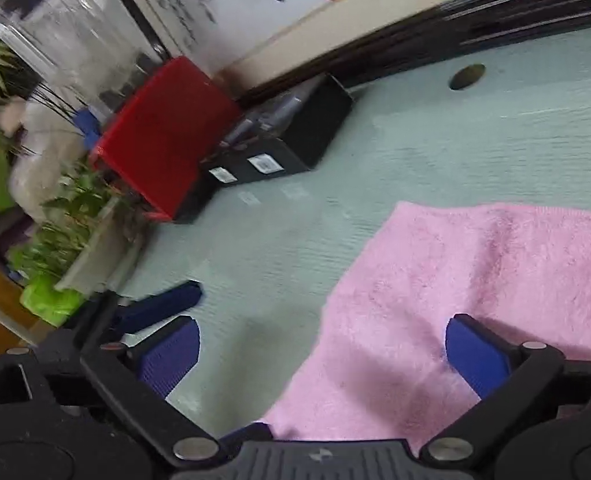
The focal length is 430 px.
So how far away from us is the surface at x=285, y=215 in this picture? Tell me briefly.
Answer:
0.341 metres from the camera.
I need to know if the surface at x=90, y=205 is closer than 0.31 metres to the camera. Answer yes or no.
Answer:
No.
What's the distance between the surface at x=90, y=205 and the surface at x=306, y=158? Tell me briefly.
Answer:
About 0.409 metres, straight-line.
Give the depth of the surface at x=401, y=80 relative to the camera. Answer in a sentence.
Answer:
That's 0.369 metres.
Can you tell me which is farther away, the surface at x=502, y=55 or the surface at x=235, y=36? Answer in a sentence.
Answer:
The surface at x=235, y=36 sits farther back.
Is the surface at x=296, y=41 nearer the camera than the surface at x=306, y=158, or is it the reverse? Tell me briefly.
Answer:
Looks like the surface at x=306, y=158.
Can you measure the surface at x=502, y=55 to the surface at x=235, y=36? Tell me briefly.
Answer:
Estimated: 0.369 metres.
